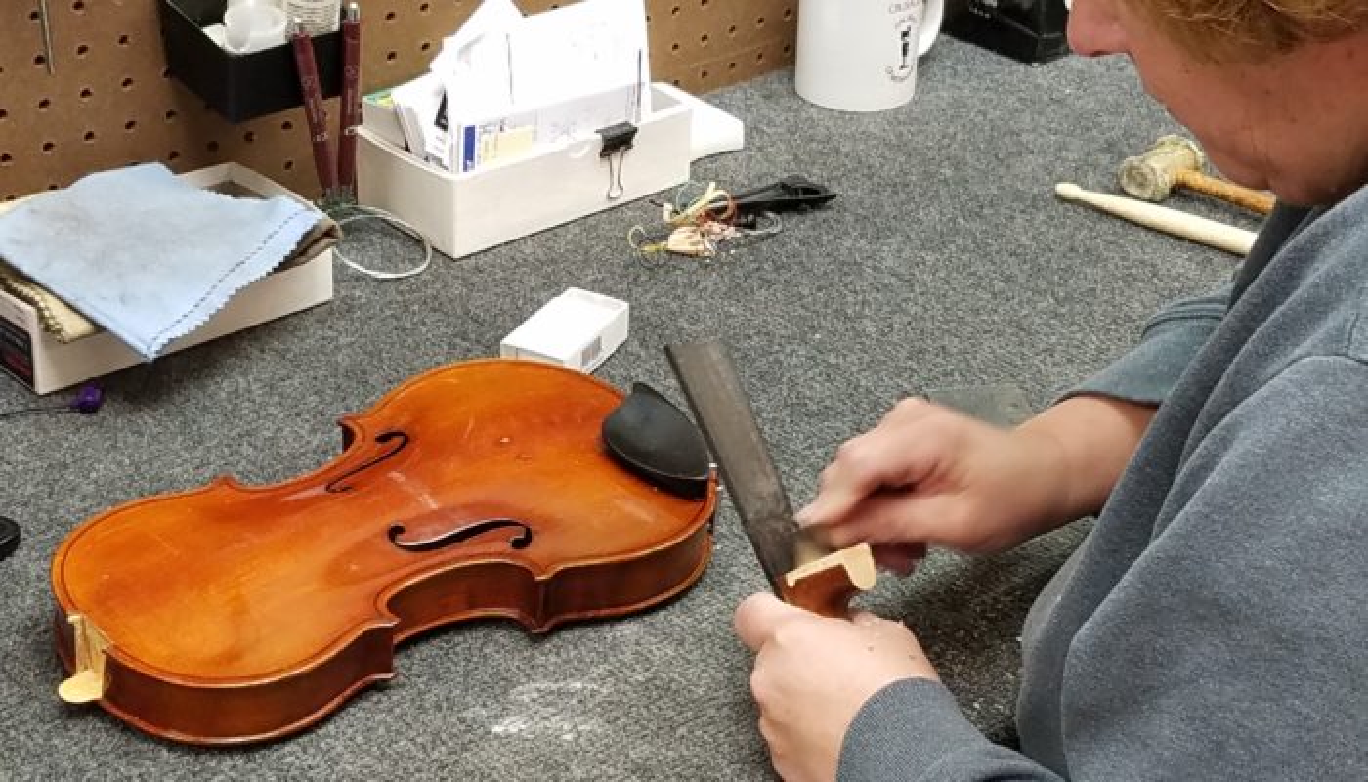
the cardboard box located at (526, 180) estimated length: 0.2 m
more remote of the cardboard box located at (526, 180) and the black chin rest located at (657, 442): the cardboard box
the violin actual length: 0.3 m
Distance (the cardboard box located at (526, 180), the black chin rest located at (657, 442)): 0.3 m
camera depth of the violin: 1.2 m
